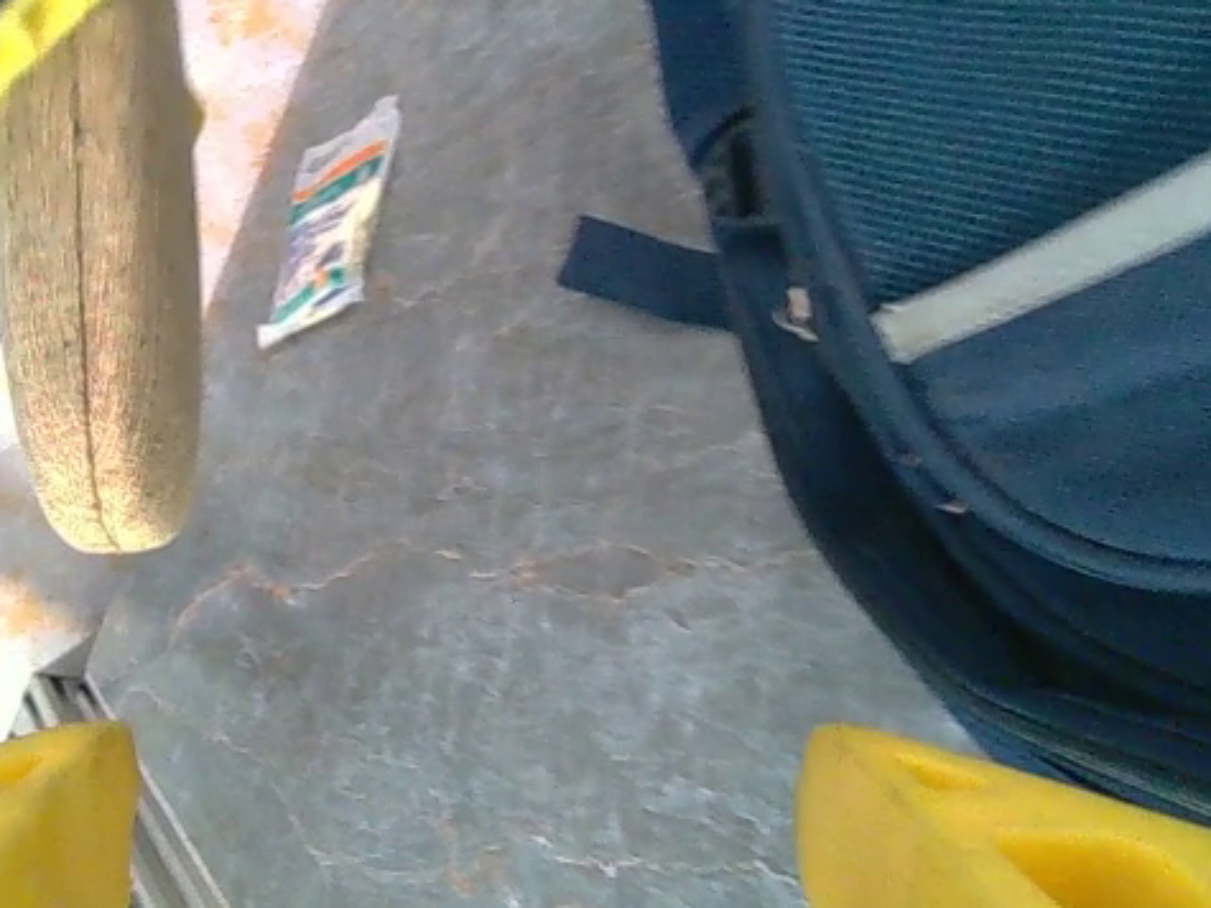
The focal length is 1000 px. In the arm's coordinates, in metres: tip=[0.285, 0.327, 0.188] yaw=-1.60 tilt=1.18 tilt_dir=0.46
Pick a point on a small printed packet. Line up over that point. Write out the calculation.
Small printed packet: pixel (330, 220)
Going straight down, the gripper lands at: (1138, 853)
Gap right in the picture ≈ -0.278 m
Gap up in the picture ≈ 0.312 m
Picture right, in the arm's axes = (cos(yaw), sin(yaw)) = (cos(-1.60), sin(-1.60)) = (-0.029, -1.000)
Picture up, in the arm's axes = (-sin(yaw), cos(yaw)) = (1.000, -0.029)
Move = gap right · picture right + gap up · picture up = -0.278 · (-0.029, -1.000) + 0.312 · (1.000, -0.029) = (0.320, 0.269) m
New position = tip + move = (0.285, 0.327) + (0.320, 0.269) = (0.605, 0.596) m
Length of the move = √(0.320² + 0.269²) = 0.418 m
Lined up already (within 0.02 m)? 0.418 ≥ 0.02, so no
